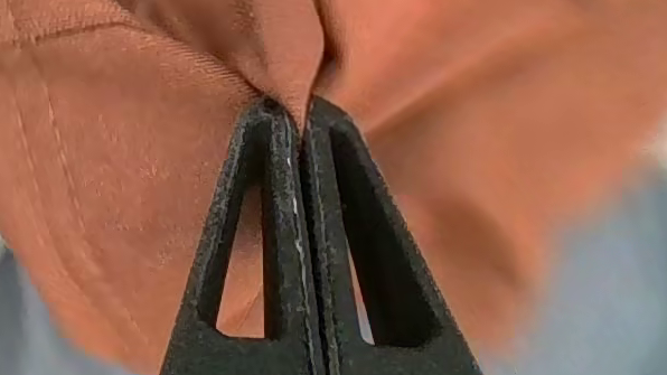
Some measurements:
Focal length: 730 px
**Question:** Range to the spot at pixel [604, 152] in centimeters? Number only.
**Answer:** 24

**Question:** Range to the spot at pixel [459, 30] in centimeters? Number only.
**Answer:** 20

**Question:** Range to the spot at pixel [174, 209] in centimeters? Number only.
**Answer:** 15

**Question:** Range to the spot at pixel [187, 134] in centimeters? Number only.
**Answer:** 15

**Question:** Range to the spot at pixel [17, 15] in centimeters? Number only.
**Answer:** 14

